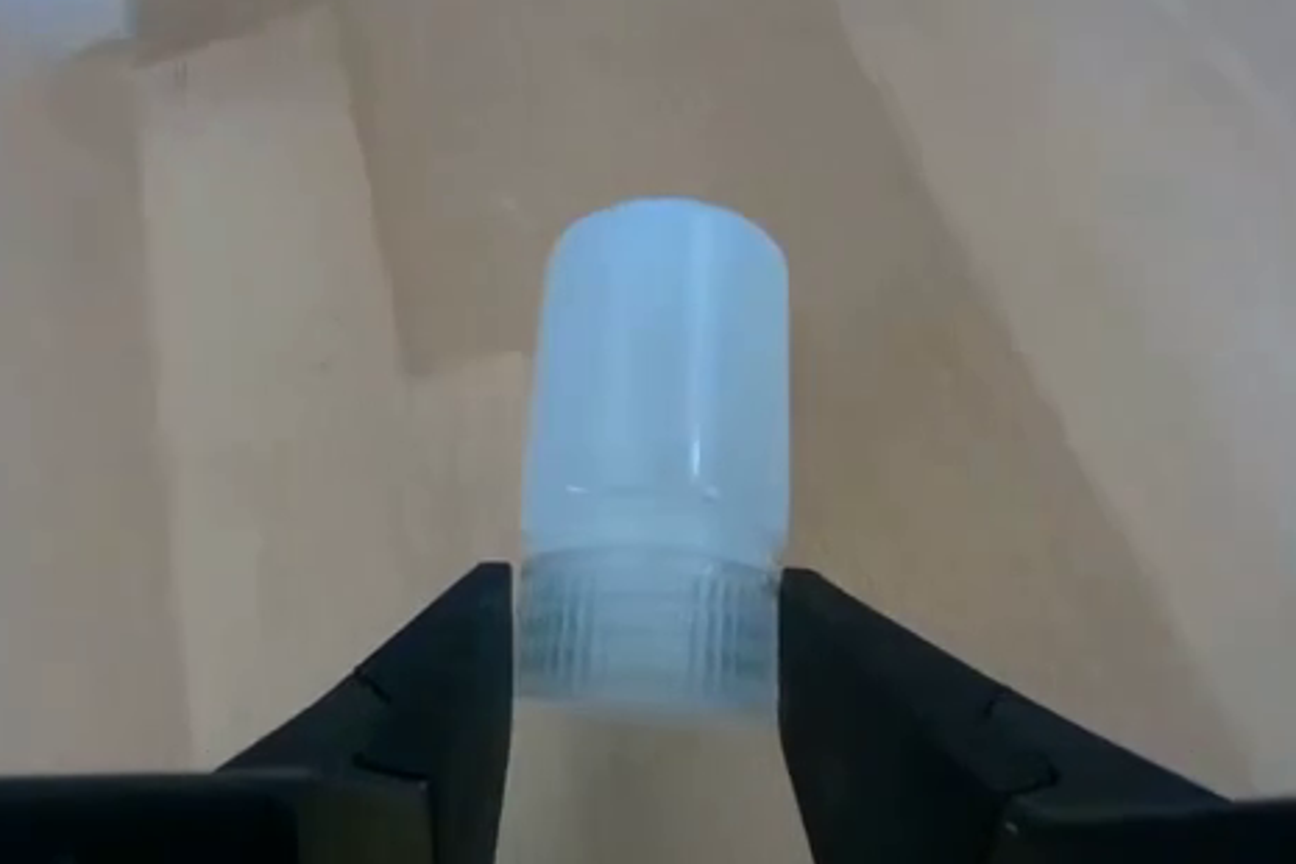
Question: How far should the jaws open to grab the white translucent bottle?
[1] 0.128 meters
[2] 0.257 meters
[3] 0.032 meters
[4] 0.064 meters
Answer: 3

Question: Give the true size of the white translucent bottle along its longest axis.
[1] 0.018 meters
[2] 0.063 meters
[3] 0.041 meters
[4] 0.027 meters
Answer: 2

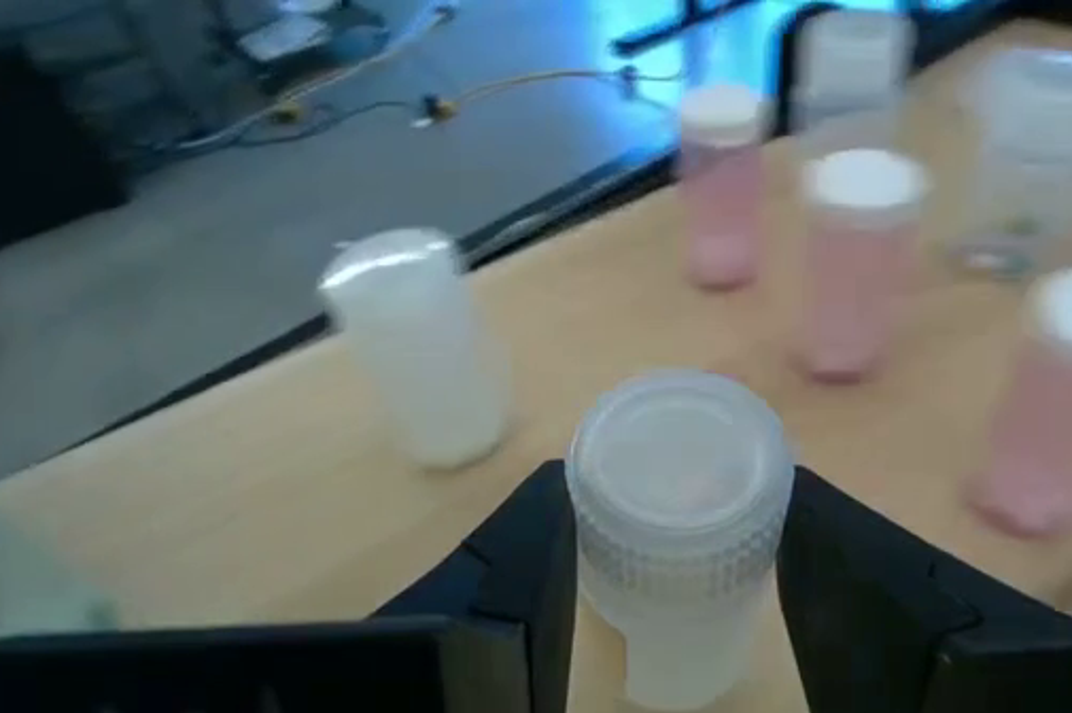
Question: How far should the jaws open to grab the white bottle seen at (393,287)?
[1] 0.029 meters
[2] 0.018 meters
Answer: 1

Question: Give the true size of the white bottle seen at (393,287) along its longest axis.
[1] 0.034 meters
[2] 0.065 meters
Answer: 2

